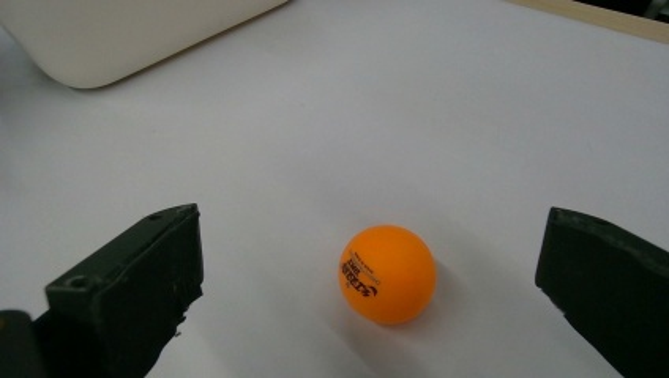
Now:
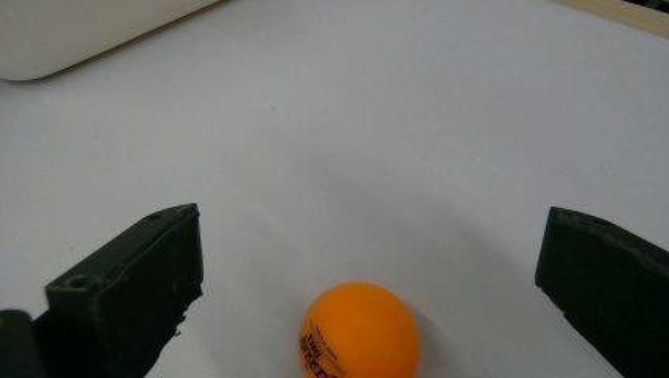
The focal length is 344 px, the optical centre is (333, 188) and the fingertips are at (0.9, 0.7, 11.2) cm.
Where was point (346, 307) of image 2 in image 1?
[377, 238]
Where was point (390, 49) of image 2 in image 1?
[402, 55]
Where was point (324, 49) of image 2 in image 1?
[343, 56]
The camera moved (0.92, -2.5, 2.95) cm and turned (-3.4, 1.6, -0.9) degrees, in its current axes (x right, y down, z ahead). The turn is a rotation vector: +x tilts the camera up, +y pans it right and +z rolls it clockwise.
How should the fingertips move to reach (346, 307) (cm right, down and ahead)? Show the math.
Match in image 1: (377, 238)
Lens distortion: small
Without the rotation = (377, 238) rotated by (3.4, -1.6, 0.9) degrees = (366, 218)
Parallax in y = 218 - 307 = -89 px
Pixels from centre = 218 - 188 = 30 px
Depth = (focal length * move down - pixels from centre * move ahead) / parallax = (344 * (-2.5) - 30 * 2.95) / (-89) = (-860 - 88.5) / (-89) = -948.5 / (-89) = 10.7 cm
Right of the camera = (x - centre x) * depth / focal length = (346 - 333) * 10.7 / 344 = 0.4 cm
Down from the camera = (y - centre y) * depth / focal length = (307 - 188) * 10.7 / 344 = 3.7 cm
From the fingertips = (right, down, depth) - fingertips = (0.4, 3.7, 10.7) - (0.9, 0.7, 11.2) = (-0.5, 3.0, -0.5) cm
Between the fingers? no
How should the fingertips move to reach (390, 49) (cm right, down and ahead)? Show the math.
Match in image 1: (402, 55)
Lens distortion: small
Without the rotation = (402, 55) rotated by (3.4, -1.6, 0.9) degrees = (396, 33)
Parallax in y = 33 - 49 = -16 px
Pixels from centre = 33 - 188 = -155 px
Depth = (focal length * move down - pixels from centre * move ahead) / parallax = (344 * (-2.5) - (-155) * 2.95) / (-16) = (-860 - (-457.25)) / (-16) = -402.75 / (-16) = 25.2 cm
Right of the camera = (x - centre x) * depth / focal length = (390 - 333) * 25.2 / 344 = 4.2 cm
Down from the camera = (y - centre y) * depth / focal length = (49 - 188) * 25.2 / 344 = -10.2 cm
From the fingertips = (right, down, depth) - fingertips = (4.2, -10.2, 25.2) - (0.9, 0.7, 11.2) = (3.3, -10.9, 14.0) cm
Between the fingers? no
